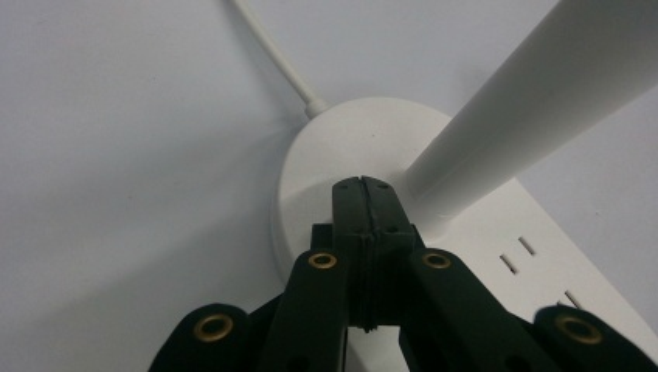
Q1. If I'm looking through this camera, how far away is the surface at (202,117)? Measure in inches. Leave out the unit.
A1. 5.9

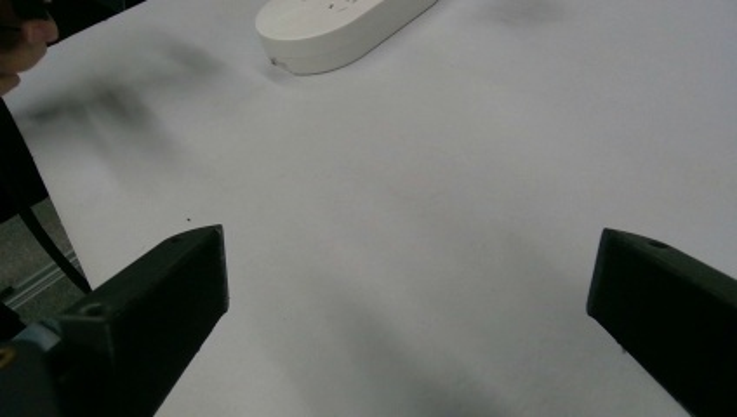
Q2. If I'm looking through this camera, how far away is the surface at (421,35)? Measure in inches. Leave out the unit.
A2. 11.3

